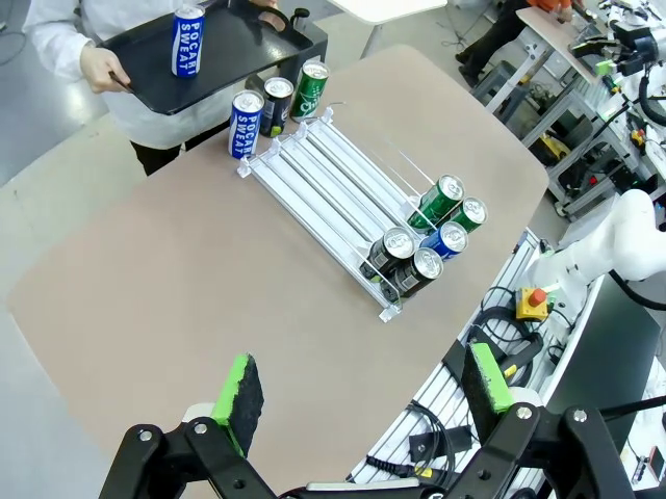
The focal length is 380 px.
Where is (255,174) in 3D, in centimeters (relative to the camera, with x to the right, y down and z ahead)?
(-13.9, -14.7, 66.5)

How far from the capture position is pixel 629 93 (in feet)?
4.92

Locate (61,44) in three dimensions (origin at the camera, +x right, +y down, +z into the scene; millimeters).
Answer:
(-485, -378, 471)

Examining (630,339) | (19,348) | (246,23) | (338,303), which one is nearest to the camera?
(338,303)

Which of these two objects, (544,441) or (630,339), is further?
(630,339)

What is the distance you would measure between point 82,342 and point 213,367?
0.701 feet

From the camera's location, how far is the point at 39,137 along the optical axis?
1438 mm

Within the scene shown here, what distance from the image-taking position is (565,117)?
2.22 meters

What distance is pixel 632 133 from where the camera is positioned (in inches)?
67.37

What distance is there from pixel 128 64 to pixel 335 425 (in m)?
0.71

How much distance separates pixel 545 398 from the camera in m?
0.76

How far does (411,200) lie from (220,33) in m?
0.52

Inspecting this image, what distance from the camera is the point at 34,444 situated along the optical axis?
3.283 feet

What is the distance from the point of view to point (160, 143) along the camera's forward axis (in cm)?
85.6

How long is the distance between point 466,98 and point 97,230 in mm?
970

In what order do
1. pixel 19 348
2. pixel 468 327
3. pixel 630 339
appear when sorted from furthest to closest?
pixel 19 348 → pixel 630 339 → pixel 468 327

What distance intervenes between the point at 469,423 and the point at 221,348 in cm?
57.6

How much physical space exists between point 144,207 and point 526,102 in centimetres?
296.3

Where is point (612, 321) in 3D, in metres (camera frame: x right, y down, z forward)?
(0.866, 0.207, 0.925)

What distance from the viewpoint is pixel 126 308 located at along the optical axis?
0.52m

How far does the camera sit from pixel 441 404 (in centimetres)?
75.9

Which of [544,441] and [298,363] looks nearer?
[544,441]

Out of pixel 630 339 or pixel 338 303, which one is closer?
pixel 338 303
